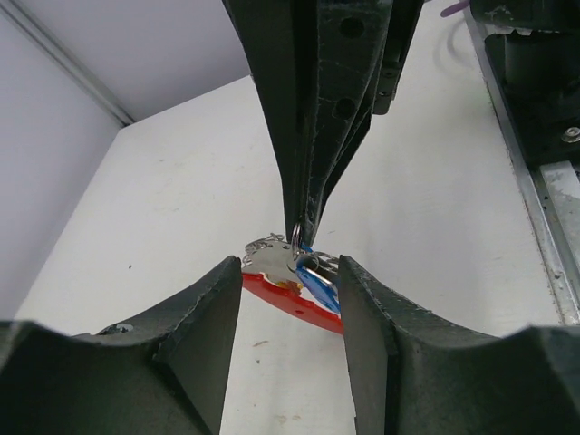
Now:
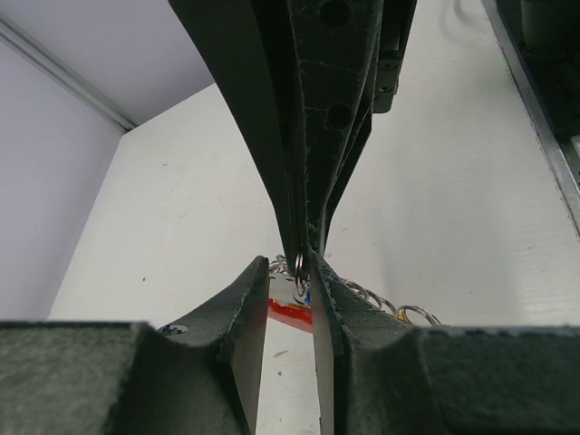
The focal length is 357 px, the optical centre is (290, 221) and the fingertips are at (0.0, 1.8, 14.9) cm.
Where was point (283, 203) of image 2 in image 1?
[289, 177]
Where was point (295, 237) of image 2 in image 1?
[296, 208]
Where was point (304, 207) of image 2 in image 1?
[307, 183]
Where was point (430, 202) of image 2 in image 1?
[412, 212]
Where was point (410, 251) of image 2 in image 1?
[390, 255]
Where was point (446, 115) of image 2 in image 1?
[433, 136]
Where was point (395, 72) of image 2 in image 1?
[394, 81]
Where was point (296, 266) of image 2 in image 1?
[294, 234]
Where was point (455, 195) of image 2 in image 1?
[436, 207]
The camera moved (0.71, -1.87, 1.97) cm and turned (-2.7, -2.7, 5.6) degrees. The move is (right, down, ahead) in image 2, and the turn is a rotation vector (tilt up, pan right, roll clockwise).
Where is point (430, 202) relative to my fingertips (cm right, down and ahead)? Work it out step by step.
In image 1: (412, 212)
Lens distortion: small
Without the rotation = (412, 212) rotated by (2.7, 2.7, -5.6) degrees = (429, 182)
Disparity in y = 182 - 202 = -20 px
Pixels from centre = 182 - 221 = -39 px
Depth = (focal length * move down - pixels from centre * move ahead) / disparity = (357 * (-1.87) - (-39) * 1.97) / (-20) = (-667.59 - (-76.83)) / (-20) = -590.76 / (-20) = 29.5 cm
Right of the camera = (x - centre x) * depth / focal length = (430 - 290) * 29.5 / 357 = 11.6 cm
Down from the camera = (y - centre y) * depth / focal length = (202 - 221) * 29.5 / 357 = -1.6 cm
From the fingertips = (right, down, depth) - fingertips = (11.6, -1.6, 29.5) - (0.0, 1.8, 14.9) = (11.6, -3.4, 14.6) cm
Between the fingers? no
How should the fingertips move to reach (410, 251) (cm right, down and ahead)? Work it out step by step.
In image 1: (390, 255)
Lens distortion: small
Without the rotation = (390, 255) rotated by (2.7, 2.7, -5.6) degrees = (410, 228)
Disparity in y = 228 - 251 = -23 px
Pixels from centre = 228 - 221 = 7 px
Depth = (focal length * move down - pixels from centre * move ahead) / disparity = (357 * (-1.87) - 7 * 1.97) / (-23) = (-667.59 - 13.79) / (-23) = -681.38 / (-23) = 29.6 cm
Right of the camera = (x - centre x) * depth / focal length = (410 - 290) * 29.6 / 357 = 9.9 cm
Down from the camera = (y - centre y) * depth / focal length = (251 - 221) * 29.6 / 357 = 2.5 cm
From the fingertips = (right, down, depth) - fingertips = (9.9, 2.5, 29.6) - (0.0, 1.8, 14.9) = (9.9, 0.7, 14.7) cm
Between the fingers? no
